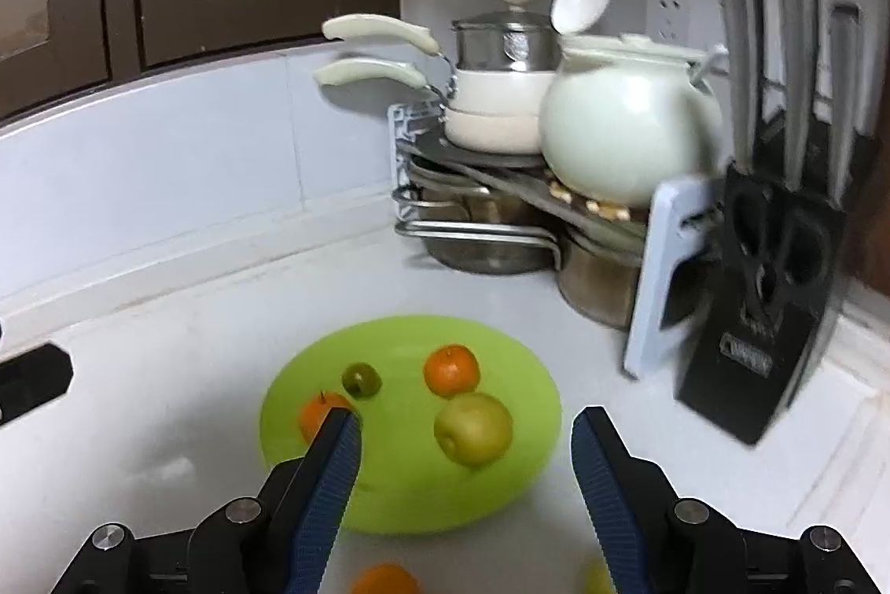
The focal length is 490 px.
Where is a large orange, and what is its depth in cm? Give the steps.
Position in the image: (452, 371)
Opposite edges: (425, 378), (477, 362)
Size in pixels = √((477 - 425)² + (378 - 362)²) = 54 px
True size ≈ 4.1 cm
Depth = focal length × true size / size in pixels = 490 × 4.1 / 54 = 37.2 cm
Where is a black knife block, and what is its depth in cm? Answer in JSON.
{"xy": [766, 329], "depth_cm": 28.6}
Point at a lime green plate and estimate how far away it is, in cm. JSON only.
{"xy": [409, 488], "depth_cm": 29.3}
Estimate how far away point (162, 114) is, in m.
0.440
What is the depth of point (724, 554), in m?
0.061
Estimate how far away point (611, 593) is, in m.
0.200
